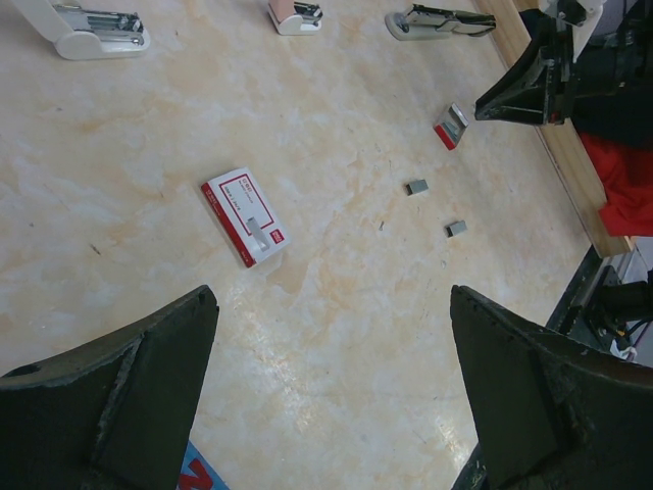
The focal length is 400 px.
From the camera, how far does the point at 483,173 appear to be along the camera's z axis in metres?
0.56

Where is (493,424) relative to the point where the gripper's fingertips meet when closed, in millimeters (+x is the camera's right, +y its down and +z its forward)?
(43, 30, -41)

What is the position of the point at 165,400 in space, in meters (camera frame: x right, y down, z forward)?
(-0.044, 0.041, 0.105)

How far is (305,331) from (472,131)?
1.361ft

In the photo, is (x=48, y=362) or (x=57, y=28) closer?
(x=48, y=362)

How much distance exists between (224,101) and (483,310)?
0.922ft

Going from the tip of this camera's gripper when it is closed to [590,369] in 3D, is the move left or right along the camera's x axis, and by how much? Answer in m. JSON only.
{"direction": "right", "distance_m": 0.047}

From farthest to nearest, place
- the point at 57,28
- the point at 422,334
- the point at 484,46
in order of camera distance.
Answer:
the point at 484,46 > the point at 422,334 > the point at 57,28

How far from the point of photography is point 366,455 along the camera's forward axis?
1.031 feet

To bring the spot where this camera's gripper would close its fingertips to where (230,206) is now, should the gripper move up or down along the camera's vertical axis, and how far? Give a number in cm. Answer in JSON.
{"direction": "up", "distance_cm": 4.7}

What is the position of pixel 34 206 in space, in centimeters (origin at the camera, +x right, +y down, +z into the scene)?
(-16.9, -2.2, 22.4)

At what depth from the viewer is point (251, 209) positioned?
0.974 feet

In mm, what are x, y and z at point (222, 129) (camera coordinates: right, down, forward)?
(-86, -92, 315)

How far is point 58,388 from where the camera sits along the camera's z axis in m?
0.07

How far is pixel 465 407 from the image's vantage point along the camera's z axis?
0.40 meters

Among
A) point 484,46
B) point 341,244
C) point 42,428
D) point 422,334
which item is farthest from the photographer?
point 484,46

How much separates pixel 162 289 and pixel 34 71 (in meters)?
0.15

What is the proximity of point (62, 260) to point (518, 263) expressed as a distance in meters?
0.52

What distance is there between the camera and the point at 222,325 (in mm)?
273

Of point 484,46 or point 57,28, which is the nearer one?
point 57,28

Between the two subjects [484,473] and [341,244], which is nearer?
[341,244]

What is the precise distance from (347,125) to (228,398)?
0.924 feet

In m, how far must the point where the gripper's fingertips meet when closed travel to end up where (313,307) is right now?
0.18

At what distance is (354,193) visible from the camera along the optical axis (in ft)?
1.27

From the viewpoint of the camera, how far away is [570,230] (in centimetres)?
69.6

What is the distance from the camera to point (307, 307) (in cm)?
31.8

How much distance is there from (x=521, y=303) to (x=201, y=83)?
18.09 inches
